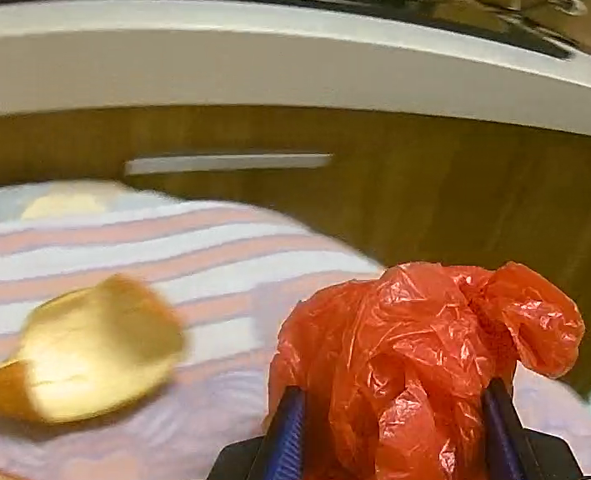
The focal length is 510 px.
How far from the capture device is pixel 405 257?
481 mm

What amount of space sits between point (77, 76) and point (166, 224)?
10.6 cm

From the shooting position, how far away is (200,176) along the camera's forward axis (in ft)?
1.169

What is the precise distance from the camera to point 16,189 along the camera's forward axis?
0.986ft

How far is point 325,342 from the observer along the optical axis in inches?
4.41

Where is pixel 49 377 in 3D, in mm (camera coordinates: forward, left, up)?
(194, 106, -55)

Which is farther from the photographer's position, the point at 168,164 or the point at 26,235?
the point at 168,164

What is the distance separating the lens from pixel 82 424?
189 millimetres

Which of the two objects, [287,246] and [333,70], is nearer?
[287,246]

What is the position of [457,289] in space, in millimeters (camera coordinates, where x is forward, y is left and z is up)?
(117, -38, -12)

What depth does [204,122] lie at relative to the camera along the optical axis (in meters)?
0.333

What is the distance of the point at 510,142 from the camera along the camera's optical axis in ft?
1.402

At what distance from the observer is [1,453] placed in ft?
0.556

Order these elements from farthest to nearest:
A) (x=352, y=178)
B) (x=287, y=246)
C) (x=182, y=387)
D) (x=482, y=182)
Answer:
(x=482, y=182), (x=352, y=178), (x=287, y=246), (x=182, y=387)

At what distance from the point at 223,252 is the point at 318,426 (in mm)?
180

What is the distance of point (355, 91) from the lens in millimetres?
343

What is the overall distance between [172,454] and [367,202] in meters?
0.285

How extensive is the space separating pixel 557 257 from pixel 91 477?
0.569m

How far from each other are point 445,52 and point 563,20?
39.7 centimetres

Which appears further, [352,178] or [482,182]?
[482,182]

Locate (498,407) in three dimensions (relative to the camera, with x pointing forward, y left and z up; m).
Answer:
(0.096, -0.041, -0.035)

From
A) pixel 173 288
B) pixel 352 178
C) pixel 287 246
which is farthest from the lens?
pixel 352 178
